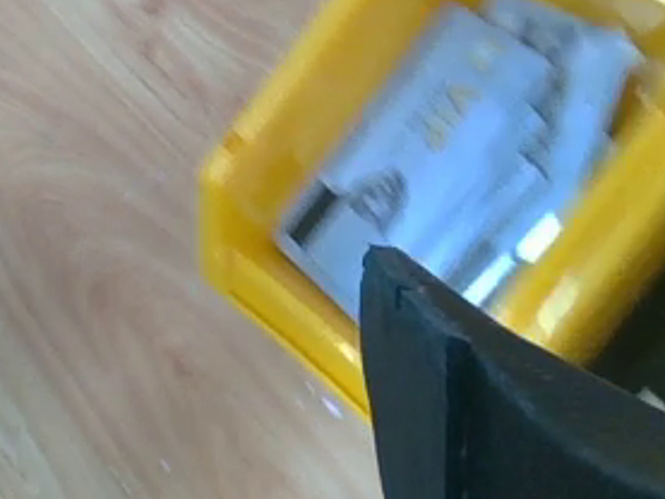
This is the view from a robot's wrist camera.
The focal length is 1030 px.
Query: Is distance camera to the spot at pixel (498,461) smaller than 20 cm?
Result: yes
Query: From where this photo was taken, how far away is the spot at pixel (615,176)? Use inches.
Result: The camera is 12.5 in from the spot at pixel (615,176).
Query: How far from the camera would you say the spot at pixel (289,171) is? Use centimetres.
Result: Estimated at 39.3 cm.
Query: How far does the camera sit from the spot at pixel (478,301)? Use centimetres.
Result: It's roughly 38.5 cm from the lens.
